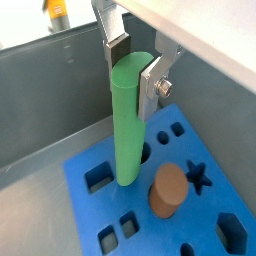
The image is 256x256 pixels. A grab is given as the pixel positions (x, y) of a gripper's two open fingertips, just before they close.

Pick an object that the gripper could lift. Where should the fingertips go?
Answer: [[147, 175], [185, 214]]

